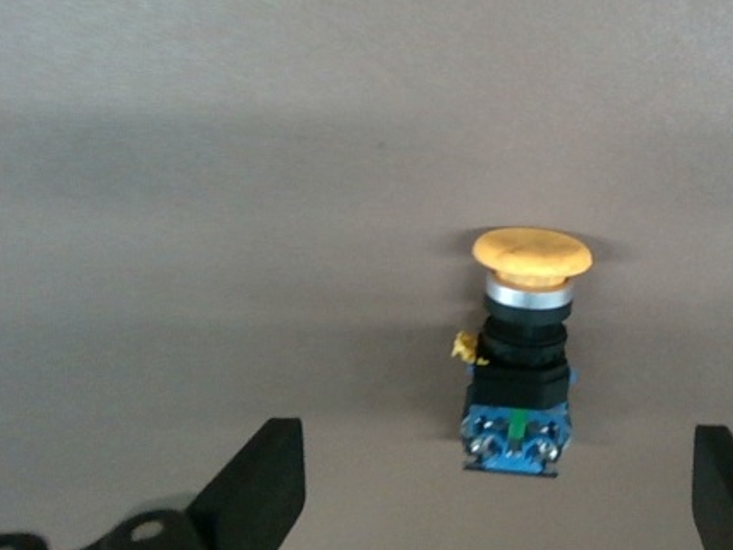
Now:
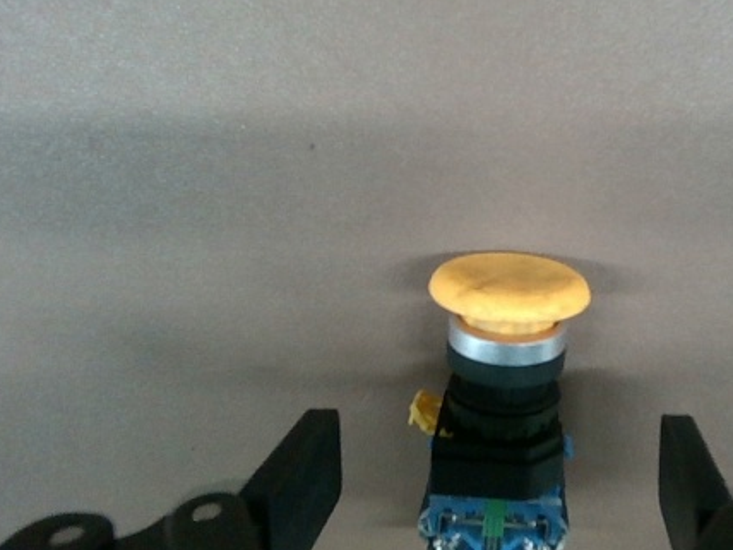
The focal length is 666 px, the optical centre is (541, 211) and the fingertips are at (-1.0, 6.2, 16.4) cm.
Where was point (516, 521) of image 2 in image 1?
[533, 426]
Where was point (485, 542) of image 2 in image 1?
[510, 442]
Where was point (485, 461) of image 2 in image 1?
[511, 381]
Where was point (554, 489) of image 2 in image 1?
[561, 403]
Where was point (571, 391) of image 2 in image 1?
[575, 334]
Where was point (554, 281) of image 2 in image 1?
[566, 248]
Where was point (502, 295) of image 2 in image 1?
[529, 257]
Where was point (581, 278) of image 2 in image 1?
[586, 247]
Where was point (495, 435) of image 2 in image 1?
[519, 361]
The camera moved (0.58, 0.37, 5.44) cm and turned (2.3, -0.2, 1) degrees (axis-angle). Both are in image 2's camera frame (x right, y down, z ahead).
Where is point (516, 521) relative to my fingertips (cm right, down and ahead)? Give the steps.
Match in image 1: (533, 426)
Lens distortion: small
Corrected for the turn = (533, 426) rotated by (-2.3, 0.2, -1) degrees = (539, 456)
Disparity in y = 456 - 521 = -65 px
Pixels from centre = 456 - 211 = 245 px
Depth = (focal length * move down - pixels from centre * move ahead) / disparity = (666 * 0.37 - 245 * 5.44) / (-65) = (246.42 - 1332.8) / (-65) = -1086.38 / (-65) = 16.7 cm
Right of the camera = (x - centre x) * depth / focal length = (516 - 541) * 16.7 / 666 = -0.6 cm
Down from the camera = (y - centre y) * depth / focal length = (521 - 211) * 16.7 / 666 = 7.8 cm
From the fingertips = (right, down, depth) - fingertips = (-0.6, 7.8, 16.7) - (-1.0, 6.2, 16.4) = (0.4, 1.6, 0.3) cm
If I closed now, would that point be between the fingertips? maybe
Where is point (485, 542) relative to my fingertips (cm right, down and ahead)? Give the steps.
Match in image 1: (510, 442)
Lens distortion: small
Corrected for the turn = (510, 442) rotated by (-2.3, 0.2, -1) degrees = (516, 473)
Disparity in y = 473 - 542 = -69 px
Pixels from centre = 473 - 211 = 262 px
Depth = (focal length * move down - pixels from centre * move ahead) / disparity = (666 * 0.37 - 262 * 5.44) / (-69) = (246.42 - 1425.28) / (-69) = -1178.86 / (-69) = 17.1 cm
Right of the camera = (x - centre x) * depth / focal length = (485 - 541) * 17.1 / 666 = -1.4 cm
Down from the camera = (y - centre y) * depth / focal length = (542 - 211) * 17.1 / 666 = 8.5 cm
From the fingertips = (right, down, depth) - fingertips = (-1.4, 8.5, 17.1) - (-1.0, 6.2, 16.4) = (-0.4, 2.3, 0.7) cm
If I closed now, would that point be between the fingertips? no
